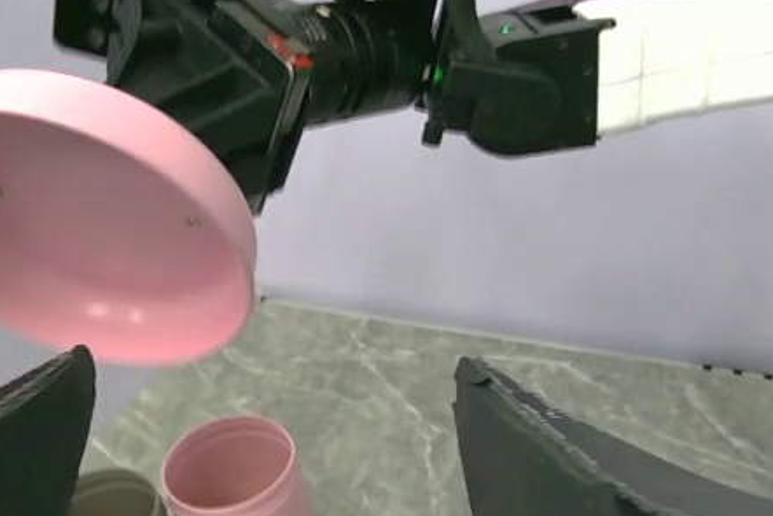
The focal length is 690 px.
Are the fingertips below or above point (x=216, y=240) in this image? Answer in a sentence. In the image, the fingertips are below point (x=216, y=240).
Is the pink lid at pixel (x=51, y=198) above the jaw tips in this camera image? Yes.
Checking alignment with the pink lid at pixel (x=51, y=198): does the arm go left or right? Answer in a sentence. Aligning the TCP with the pink lid at pixel (x=51, y=198) requires a shift to the left.
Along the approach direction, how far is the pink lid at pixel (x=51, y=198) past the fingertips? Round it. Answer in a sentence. To be level with the pink lid at pixel (x=51, y=198), the gripper must still advance 0.08 metres.
